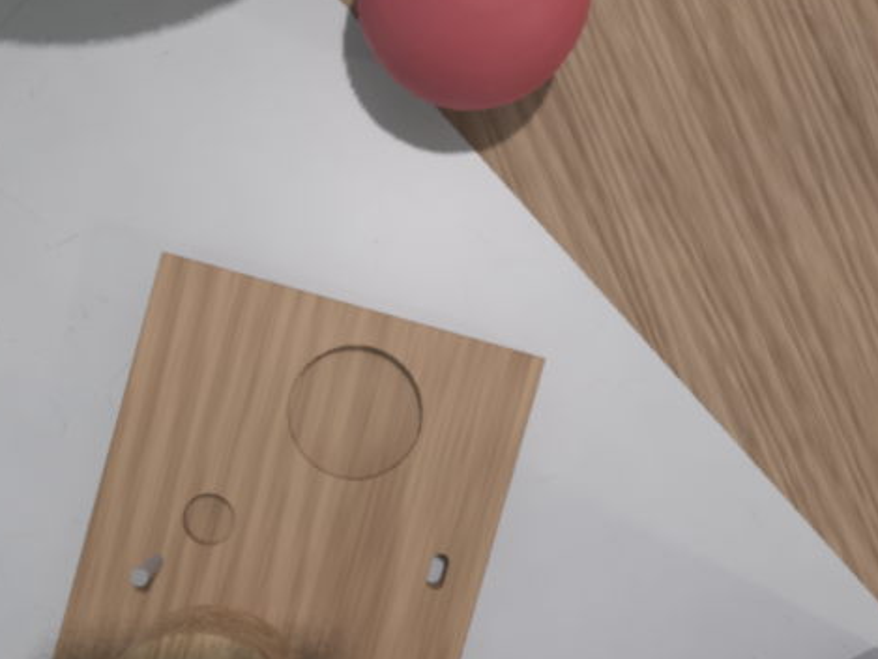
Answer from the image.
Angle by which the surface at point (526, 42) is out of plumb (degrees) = 40
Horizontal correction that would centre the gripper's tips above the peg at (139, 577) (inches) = 1.7
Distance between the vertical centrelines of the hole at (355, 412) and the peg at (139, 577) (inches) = 2.6
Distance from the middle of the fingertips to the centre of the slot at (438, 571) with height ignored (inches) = 1.3
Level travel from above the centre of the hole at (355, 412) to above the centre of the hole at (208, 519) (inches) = 1.9
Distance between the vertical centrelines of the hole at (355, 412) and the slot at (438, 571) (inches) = 1.9
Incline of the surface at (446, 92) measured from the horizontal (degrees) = 80
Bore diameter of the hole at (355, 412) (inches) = 1.4
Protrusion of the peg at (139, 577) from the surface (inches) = 0.8
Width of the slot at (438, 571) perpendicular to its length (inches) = 0.2
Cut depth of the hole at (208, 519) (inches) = 0.2
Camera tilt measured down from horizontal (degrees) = 84
